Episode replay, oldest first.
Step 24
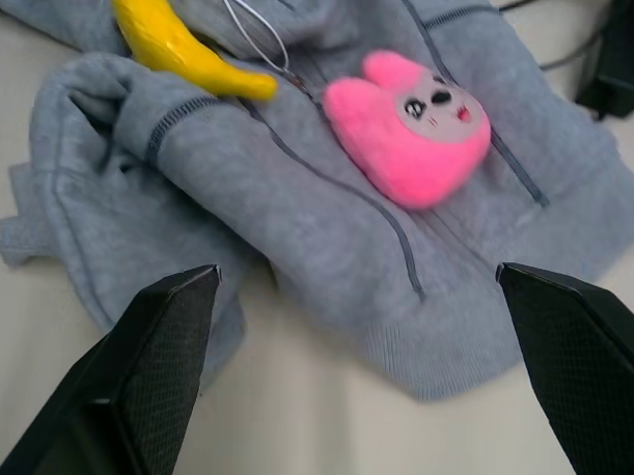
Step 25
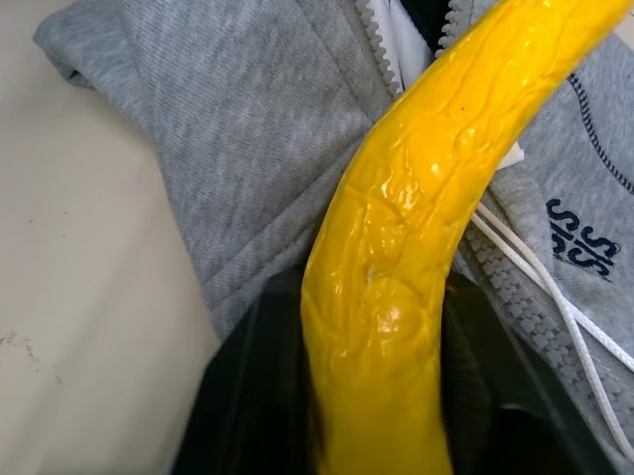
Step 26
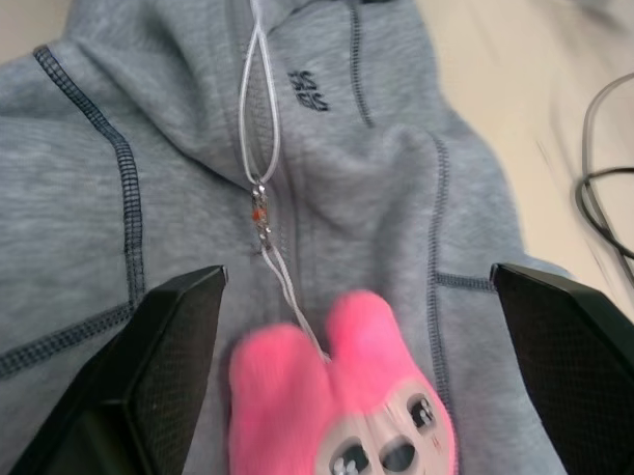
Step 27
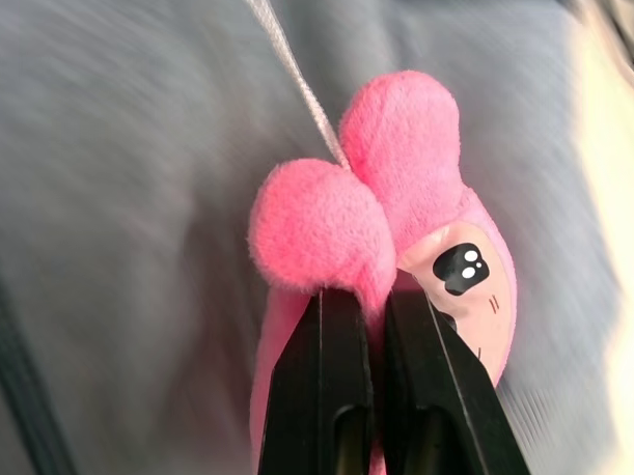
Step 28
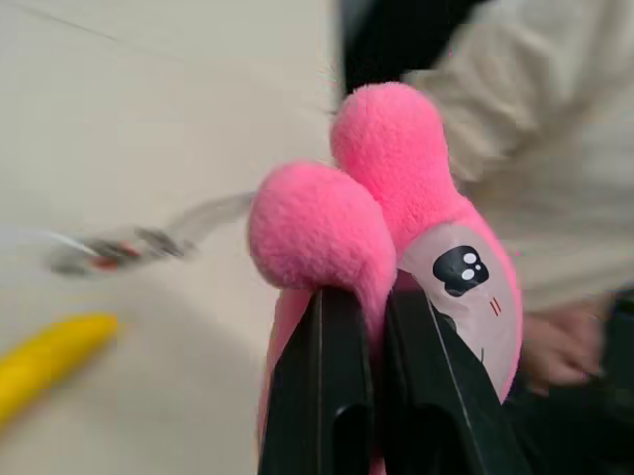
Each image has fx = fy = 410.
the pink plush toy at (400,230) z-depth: 10 cm
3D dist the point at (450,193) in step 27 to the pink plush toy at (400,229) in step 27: 2 cm
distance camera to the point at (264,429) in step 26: 12 cm
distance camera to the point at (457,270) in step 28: 10 cm
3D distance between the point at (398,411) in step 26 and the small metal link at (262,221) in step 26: 8 cm
